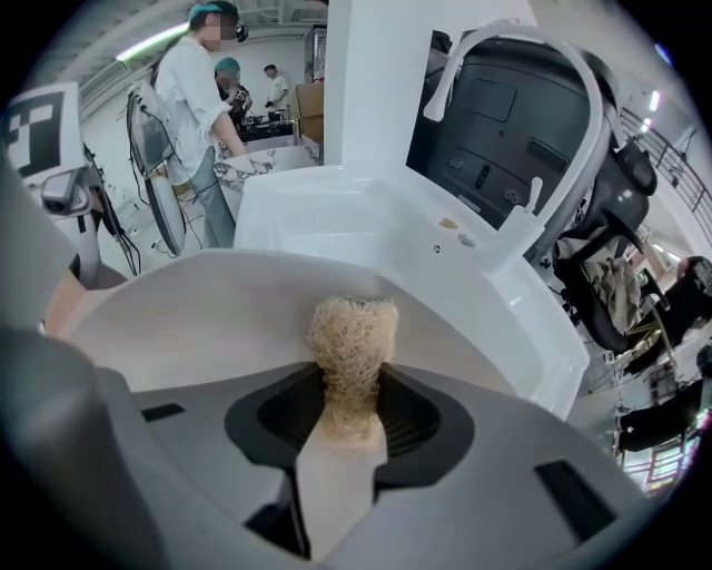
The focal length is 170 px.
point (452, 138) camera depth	45.0cm
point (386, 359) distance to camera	9.3cm
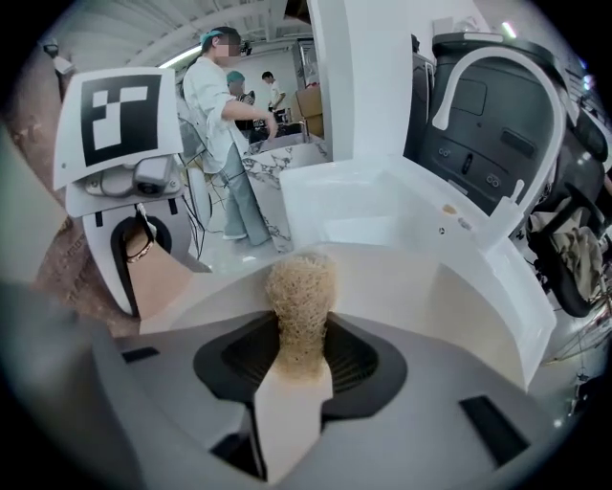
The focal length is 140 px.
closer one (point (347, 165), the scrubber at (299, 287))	the scrubber at (299, 287)
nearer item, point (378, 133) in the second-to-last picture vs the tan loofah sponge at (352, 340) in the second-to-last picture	the tan loofah sponge at (352, 340) in the second-to-last picture
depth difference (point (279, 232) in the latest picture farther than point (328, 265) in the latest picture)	93.6cm
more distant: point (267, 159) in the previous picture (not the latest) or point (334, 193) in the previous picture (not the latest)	point (267, 159) in the previous picture (not the latest)
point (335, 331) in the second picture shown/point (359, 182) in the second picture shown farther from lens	point (359, 182) in the second picture shown
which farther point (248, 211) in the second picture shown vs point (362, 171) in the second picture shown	point (248, 211) in the second picture shown
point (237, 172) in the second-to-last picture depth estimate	55.3cm
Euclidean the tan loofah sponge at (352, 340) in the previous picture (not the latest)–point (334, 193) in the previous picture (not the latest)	43.3cm
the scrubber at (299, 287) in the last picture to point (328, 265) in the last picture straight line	2.6cm
